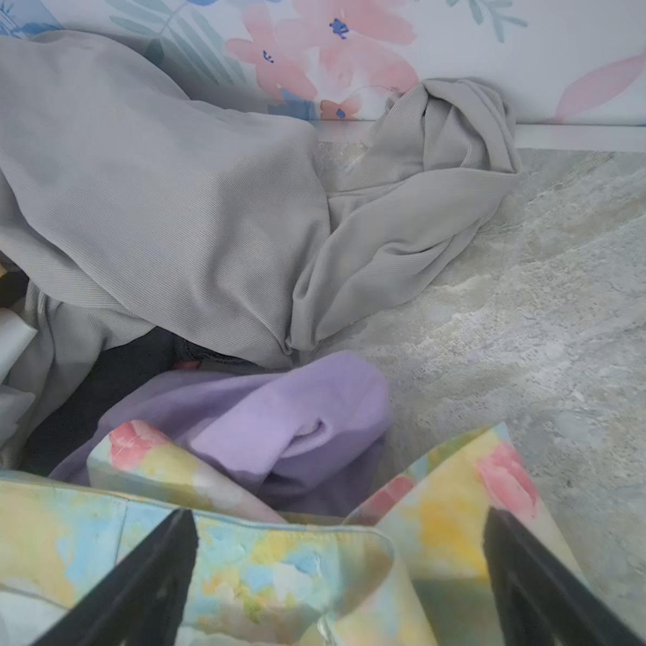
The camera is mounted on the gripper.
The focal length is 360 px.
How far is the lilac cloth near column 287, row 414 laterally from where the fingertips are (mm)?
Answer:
Estimate: 22 millimeters left.
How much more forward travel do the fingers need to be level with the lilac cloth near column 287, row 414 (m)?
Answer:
It's 0.063 meters.
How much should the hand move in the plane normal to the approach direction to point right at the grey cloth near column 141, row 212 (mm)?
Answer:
You'd move 104 millimeters left and 49 millimeters up.
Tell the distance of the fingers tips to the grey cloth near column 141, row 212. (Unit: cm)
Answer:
I estimate 17.9 centimeters.
